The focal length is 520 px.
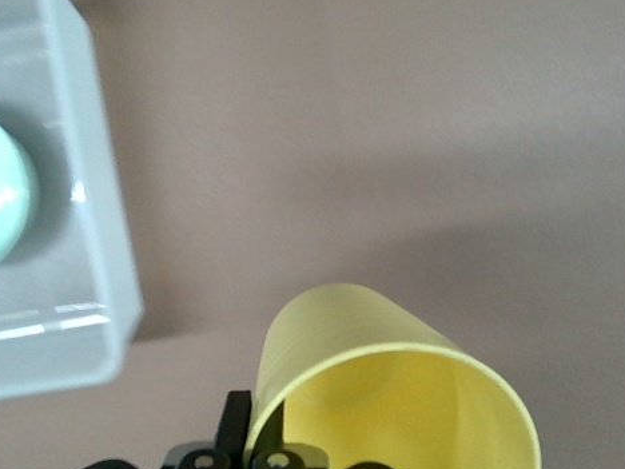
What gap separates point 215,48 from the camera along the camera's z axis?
0.363 m

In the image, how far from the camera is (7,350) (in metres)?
0.360

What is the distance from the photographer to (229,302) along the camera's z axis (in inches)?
15.11

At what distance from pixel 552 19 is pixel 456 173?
0.129m

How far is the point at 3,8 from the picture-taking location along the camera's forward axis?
32.3 cm

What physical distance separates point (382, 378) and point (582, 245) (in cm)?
24.8

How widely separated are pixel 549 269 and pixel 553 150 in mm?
90

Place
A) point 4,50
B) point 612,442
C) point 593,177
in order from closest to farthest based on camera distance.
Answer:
point 4,50 → point 593,177 → point 612,442

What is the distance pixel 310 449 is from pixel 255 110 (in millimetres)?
279

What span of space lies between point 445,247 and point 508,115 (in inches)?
4.21

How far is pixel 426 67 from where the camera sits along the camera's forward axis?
14.91 inches

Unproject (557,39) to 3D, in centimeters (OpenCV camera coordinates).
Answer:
(17.7, -14.1, 38.5)

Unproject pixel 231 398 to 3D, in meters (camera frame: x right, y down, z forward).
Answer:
(-0.024, 0.049, 0.152)

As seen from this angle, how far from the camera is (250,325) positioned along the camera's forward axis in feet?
1.271

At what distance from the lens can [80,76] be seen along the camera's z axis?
0.309 m

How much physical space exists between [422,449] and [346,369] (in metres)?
0.054

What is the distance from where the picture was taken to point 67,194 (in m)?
0.364

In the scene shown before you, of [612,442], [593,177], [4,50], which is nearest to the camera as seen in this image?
[4,50]

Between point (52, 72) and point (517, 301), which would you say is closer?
point (52, 72)

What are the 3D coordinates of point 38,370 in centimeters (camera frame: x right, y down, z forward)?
(-16.7, 8.3, 30.3)

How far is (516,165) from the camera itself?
1.289 ft

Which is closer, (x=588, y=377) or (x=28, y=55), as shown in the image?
(x=28, y=55)

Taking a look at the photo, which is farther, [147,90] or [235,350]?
[235,350]
